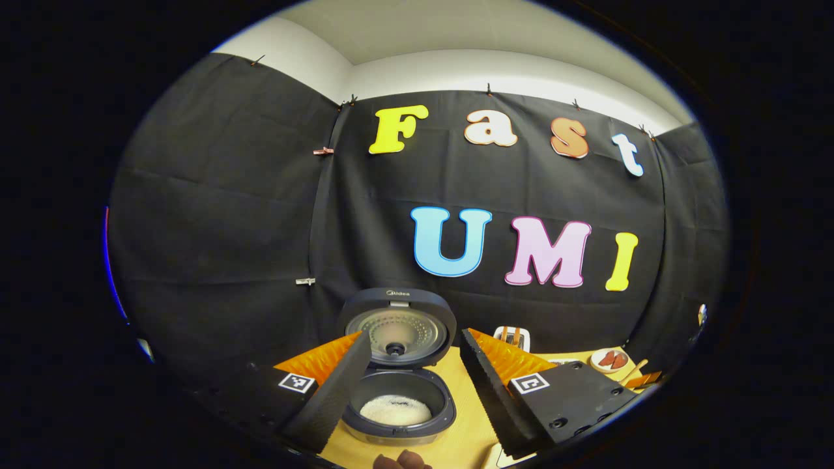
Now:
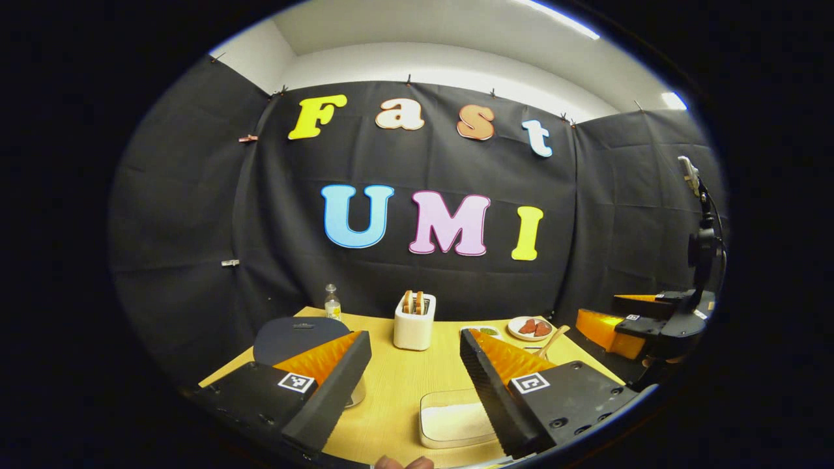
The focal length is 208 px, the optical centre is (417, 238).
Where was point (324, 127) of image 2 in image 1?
[408, 141]
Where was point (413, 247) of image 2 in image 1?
[509, 278]
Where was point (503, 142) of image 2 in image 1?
[598, 160]
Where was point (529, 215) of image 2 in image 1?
[625, 242]
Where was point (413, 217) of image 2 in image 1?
[512, 245]
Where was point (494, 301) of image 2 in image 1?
[584, 335]
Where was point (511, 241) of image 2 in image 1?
[607, 271]
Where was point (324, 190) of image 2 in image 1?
[415, 212]
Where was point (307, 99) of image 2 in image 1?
[383, 109]
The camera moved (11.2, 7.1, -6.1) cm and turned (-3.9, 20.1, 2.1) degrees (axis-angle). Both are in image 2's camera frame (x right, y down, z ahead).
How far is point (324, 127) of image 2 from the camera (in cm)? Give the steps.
In image 1: (408, 141)
Lens distortion: too large to triangulate
Depth by eye ~ 84.6 cm
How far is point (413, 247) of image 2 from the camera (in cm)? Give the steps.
In image 1: (509, 278)
Lens distortion: too large to triangulate
Depth by eye ~ 91.6 cm
